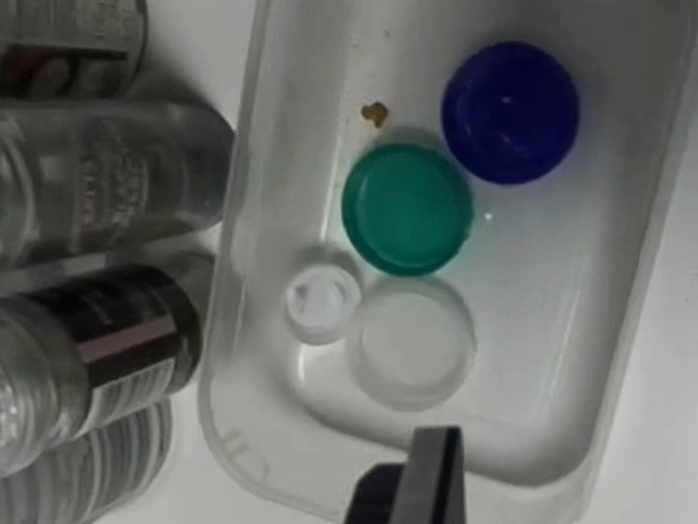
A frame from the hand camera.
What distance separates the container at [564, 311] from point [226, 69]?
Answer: 5.2 in
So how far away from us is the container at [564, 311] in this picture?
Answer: 12.7 in
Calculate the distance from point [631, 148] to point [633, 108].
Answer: 0.5 in
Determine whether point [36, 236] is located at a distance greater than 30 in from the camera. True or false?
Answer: False
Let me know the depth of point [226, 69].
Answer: 14.0 in
